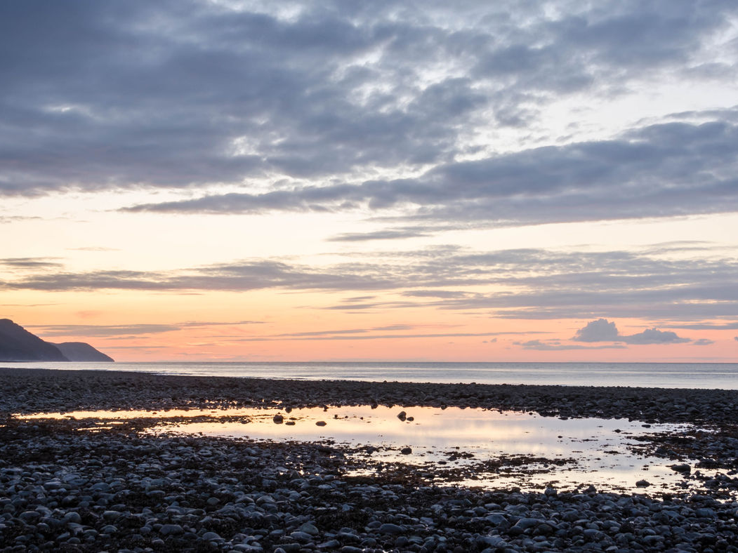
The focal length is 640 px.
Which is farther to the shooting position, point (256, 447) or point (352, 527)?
point (256, 447)

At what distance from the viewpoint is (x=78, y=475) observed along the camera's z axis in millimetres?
12729

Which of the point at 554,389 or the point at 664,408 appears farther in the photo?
the point at 554,389

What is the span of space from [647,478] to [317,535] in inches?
314

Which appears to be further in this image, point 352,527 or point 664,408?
point 664,408

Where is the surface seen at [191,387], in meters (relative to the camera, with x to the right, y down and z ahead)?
(-11.80, 7.39, 43.21)

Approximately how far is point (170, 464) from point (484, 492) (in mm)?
6907

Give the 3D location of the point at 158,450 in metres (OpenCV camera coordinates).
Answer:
(-5.26, 4.36, 16.26)

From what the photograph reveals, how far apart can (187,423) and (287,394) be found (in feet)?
47.6

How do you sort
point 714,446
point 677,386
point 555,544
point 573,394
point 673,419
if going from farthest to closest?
point 677,386 > point 573,394 > point 673,419 > point 714,446 > point 555,544

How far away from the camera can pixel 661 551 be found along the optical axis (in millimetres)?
8451

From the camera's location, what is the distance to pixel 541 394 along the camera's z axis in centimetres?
3584

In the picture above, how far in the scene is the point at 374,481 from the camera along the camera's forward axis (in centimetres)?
1307

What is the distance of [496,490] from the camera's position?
12.2 m

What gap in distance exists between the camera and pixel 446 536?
9240 mm

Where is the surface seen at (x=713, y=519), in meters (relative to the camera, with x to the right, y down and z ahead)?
(5.45, 3.85, 9.90)

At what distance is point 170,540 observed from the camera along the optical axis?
29.4 ft

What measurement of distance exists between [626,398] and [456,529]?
2516 cm

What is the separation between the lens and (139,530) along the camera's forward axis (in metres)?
9.34

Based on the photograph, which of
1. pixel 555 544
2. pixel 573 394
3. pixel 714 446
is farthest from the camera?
pixel 573 394

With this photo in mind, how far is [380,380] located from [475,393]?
99.7 ft

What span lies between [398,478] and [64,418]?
15.6m

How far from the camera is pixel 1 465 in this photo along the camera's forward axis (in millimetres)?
13729
